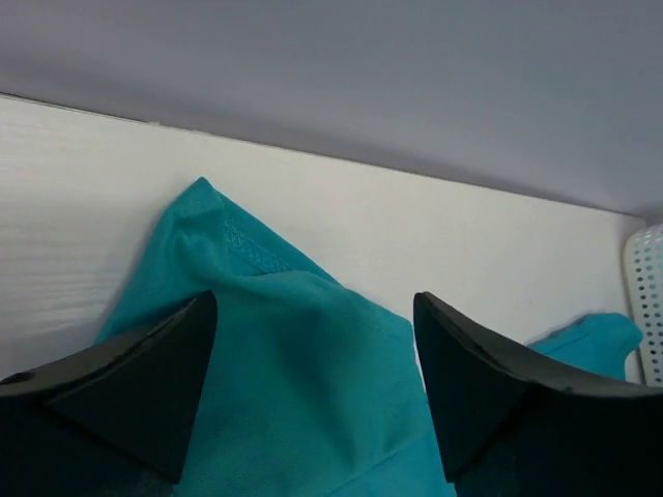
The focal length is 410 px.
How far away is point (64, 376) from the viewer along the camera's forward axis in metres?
0.07

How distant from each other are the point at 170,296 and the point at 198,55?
7.7 cm

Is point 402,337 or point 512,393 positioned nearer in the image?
point 512,393

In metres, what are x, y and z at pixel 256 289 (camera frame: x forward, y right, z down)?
(0.150, -0.027, 0.013)

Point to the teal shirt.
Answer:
(300, 382)

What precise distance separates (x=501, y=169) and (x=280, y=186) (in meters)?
0.18

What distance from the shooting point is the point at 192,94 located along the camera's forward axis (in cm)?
14.7

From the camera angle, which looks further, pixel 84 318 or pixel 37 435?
pixel 84 318

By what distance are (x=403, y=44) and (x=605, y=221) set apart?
47.6cm

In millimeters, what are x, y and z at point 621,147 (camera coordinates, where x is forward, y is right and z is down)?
(256, 186, -67)

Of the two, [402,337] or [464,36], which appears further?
[402,337]

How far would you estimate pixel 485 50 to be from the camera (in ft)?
0.44

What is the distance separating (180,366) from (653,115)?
25.1 centimetres

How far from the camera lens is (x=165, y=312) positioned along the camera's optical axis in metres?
0.13

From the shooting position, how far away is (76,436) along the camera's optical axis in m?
0.07

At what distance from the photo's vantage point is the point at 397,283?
0.742 ft

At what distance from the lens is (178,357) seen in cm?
11.1

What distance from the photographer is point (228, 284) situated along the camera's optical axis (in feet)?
0.48
